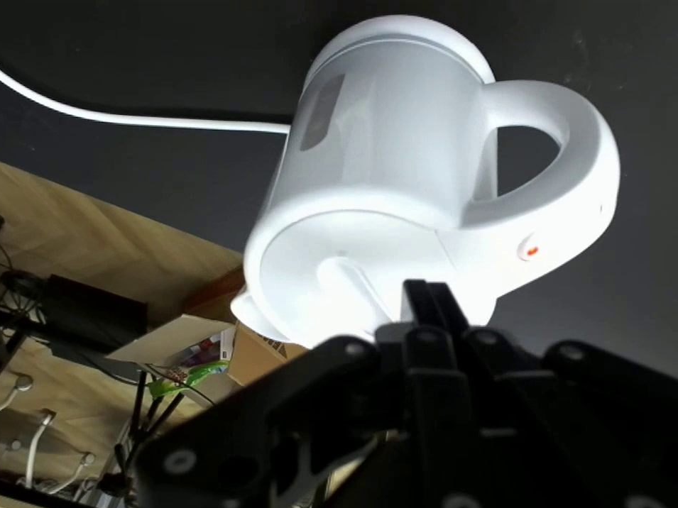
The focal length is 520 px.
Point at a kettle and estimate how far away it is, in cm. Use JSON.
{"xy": [383, 213], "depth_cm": 21.8}
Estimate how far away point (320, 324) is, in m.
0.267
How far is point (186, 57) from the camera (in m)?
0.372
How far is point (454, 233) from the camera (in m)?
0.221
